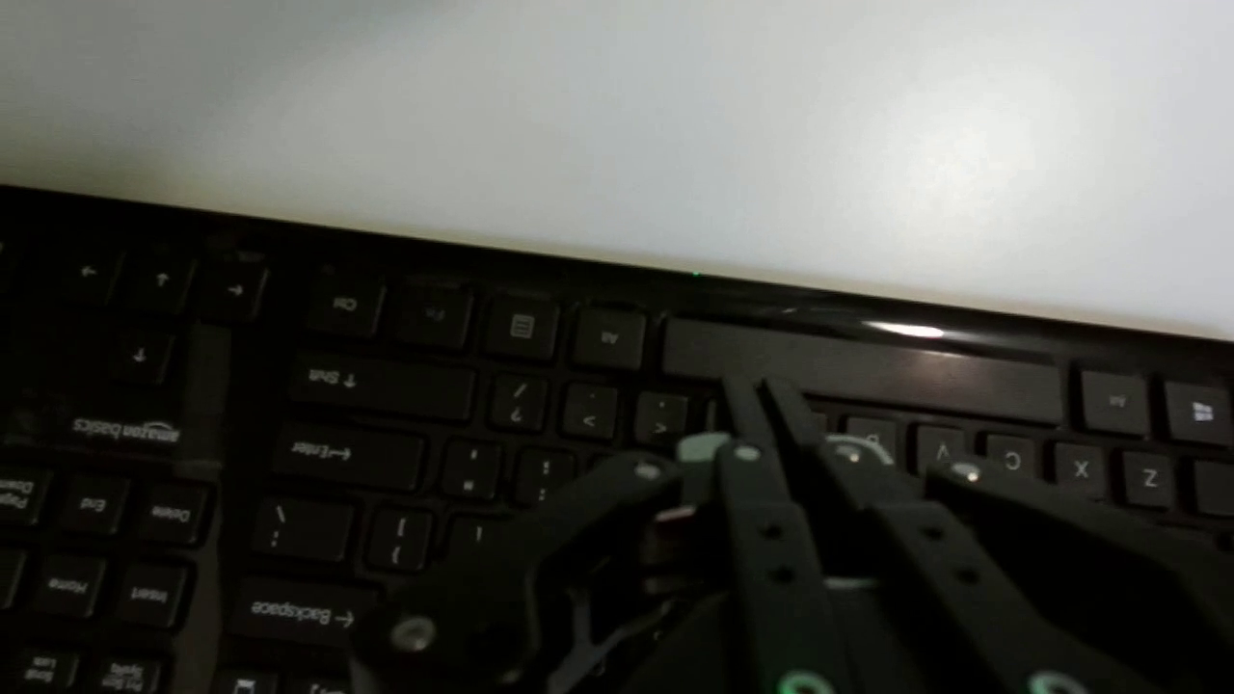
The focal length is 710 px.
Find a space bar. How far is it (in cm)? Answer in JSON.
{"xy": [842, 369], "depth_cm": 19.4}
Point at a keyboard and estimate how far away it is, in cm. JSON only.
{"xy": [302, 396], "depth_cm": 18.4}
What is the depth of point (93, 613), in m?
0.169
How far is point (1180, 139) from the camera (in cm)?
23.1
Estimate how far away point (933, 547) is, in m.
0.100
